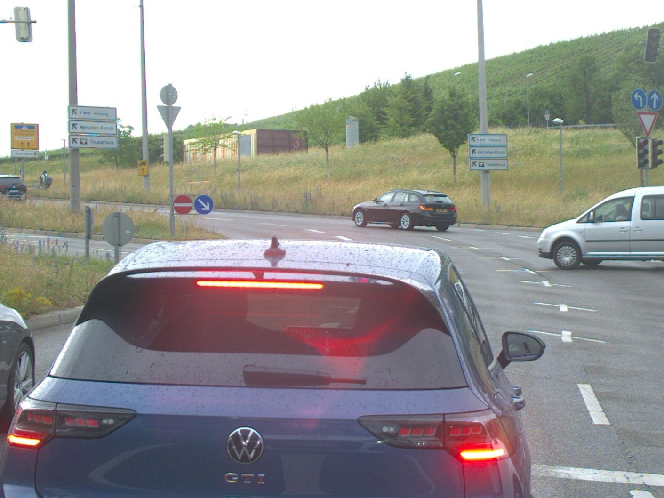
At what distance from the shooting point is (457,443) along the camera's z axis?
4.69m

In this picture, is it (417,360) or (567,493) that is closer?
(417,360)

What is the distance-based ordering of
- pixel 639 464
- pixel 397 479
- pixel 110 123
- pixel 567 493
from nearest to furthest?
pixel 397 479 → pixel 567 493 → pixel 639 464 → pixel 110 123

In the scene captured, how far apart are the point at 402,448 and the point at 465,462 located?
19cm

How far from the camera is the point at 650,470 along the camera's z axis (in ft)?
33.8

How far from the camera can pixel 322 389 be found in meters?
4.71

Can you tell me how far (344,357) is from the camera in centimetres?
478

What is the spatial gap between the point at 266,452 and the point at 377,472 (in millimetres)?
333

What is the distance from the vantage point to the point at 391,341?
4910 mm

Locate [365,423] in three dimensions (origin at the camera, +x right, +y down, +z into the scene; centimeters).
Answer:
(10, 51, 472)

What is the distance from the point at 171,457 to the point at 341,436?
50 centimetres

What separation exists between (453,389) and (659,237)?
30.3 m

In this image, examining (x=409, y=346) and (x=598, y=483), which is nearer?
(x=409, y=346)

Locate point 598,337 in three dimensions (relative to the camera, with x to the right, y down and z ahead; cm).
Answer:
(340, 112, 2053)

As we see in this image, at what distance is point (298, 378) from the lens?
479 cm

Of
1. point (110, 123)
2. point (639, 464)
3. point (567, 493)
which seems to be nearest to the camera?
point (567, 493)

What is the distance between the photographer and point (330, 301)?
499cm

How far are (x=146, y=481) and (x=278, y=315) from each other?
0.66 m

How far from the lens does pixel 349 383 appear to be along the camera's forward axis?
4642mm

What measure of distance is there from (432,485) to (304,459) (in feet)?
1.24

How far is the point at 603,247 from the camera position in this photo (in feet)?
115

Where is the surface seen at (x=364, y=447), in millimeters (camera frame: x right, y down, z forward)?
(94, 574, 4678)

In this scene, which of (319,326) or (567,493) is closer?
(319,326)
